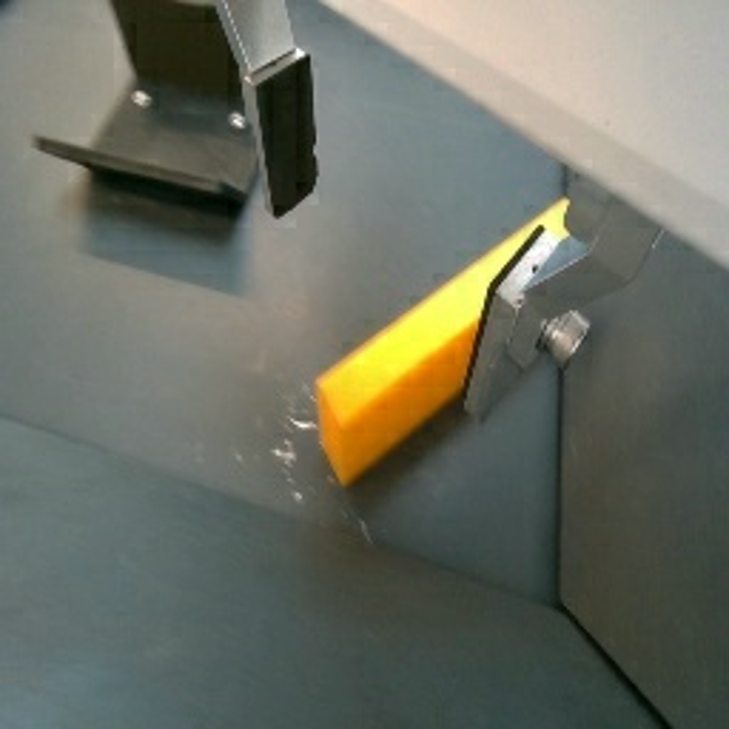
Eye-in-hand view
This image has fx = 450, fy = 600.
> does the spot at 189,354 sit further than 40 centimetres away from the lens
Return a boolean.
False
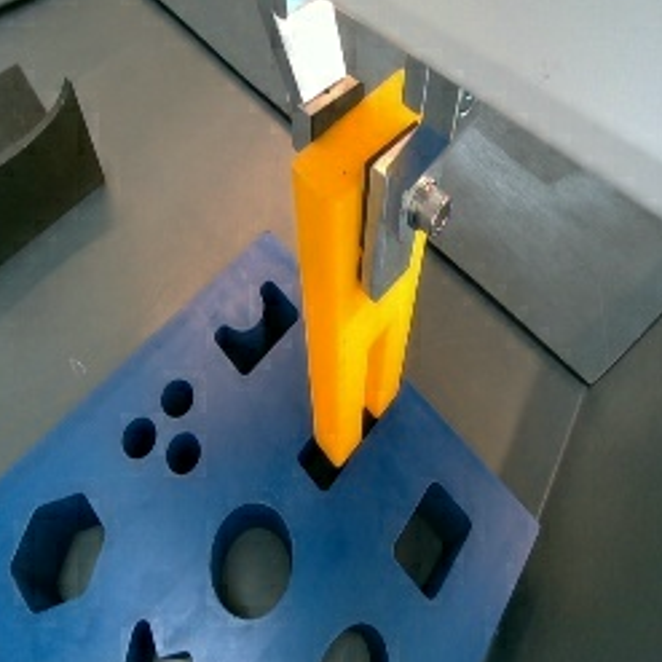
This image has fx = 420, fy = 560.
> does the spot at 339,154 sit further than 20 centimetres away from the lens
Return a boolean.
False
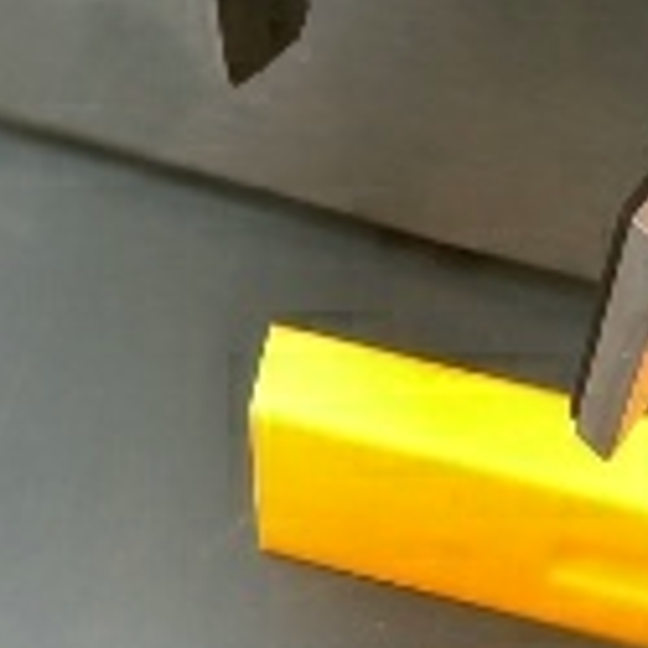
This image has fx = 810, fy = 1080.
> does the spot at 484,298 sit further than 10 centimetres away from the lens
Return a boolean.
True
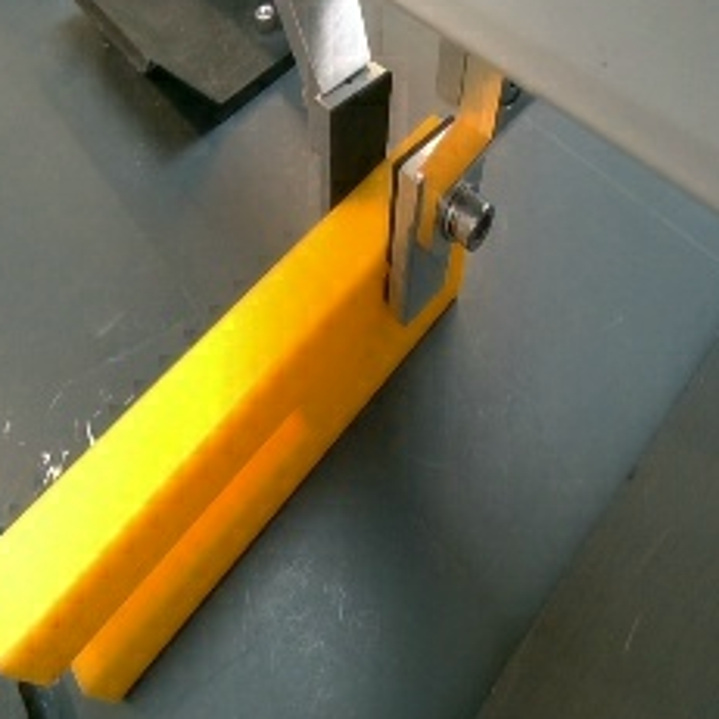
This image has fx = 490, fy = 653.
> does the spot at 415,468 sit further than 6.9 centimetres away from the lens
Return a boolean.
True
